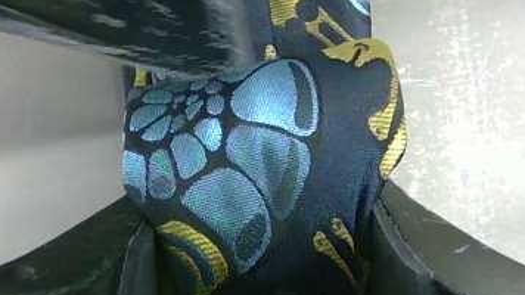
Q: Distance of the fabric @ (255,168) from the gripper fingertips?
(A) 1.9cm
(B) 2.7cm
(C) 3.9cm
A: (C)
